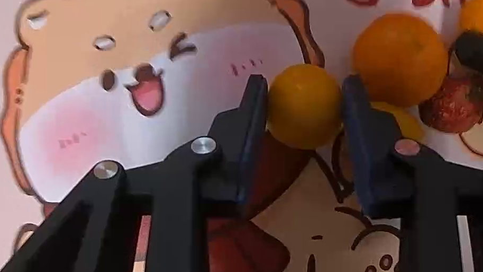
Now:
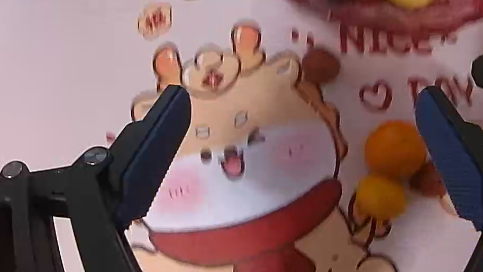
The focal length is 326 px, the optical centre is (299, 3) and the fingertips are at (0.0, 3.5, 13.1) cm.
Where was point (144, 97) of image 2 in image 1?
[33, 3]
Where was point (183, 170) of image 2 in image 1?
[76, 106]
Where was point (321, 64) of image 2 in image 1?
out of view
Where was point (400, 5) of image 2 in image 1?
out of view
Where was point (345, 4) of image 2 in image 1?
out of view
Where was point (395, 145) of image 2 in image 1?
[400, 50]
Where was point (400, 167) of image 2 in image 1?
[406, 89]
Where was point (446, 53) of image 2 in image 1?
out of view
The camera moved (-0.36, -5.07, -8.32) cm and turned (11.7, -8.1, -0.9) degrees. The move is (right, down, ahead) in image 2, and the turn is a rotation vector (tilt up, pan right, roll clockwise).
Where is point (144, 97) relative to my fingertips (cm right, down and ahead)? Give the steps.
Match in image 1: (33, 3)
Lens distortion: too large to triangulate
Depth ≈ 24.5 cm
Right of the camera ≈ -13.0 cm
Down from the camera ≈ 7.9 cm
From the fingertips = (right, down, depth) − fingertips = (-13.0, 7.9, 24.5) − (0.0, 3.5, 13.1) = (-13.0, 4.4, 11.4) cm
Between the fingers? no
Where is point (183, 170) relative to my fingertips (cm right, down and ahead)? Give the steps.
Match in image 1: (76, 106)
Lens distortion: too large to triangulate
Depth ≈ 21.1 cm
Right of the camera ≈ -8.7 cm
Down from the camera ≈ 12.5 cm
From the fingertips = (right, down, depth) − fingertips = (-8.7, 12.5, 21.1) − (0.0, 3.5, 13.1) = (-8.7, 9.0, 8.0) cm
Between the fingers? no
